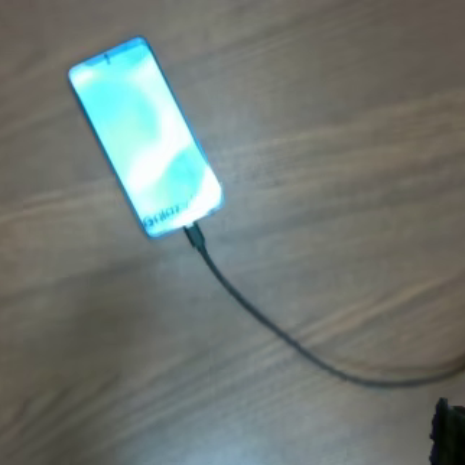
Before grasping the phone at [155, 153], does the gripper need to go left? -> Yes
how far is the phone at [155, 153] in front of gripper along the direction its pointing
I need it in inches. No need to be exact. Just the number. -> 13
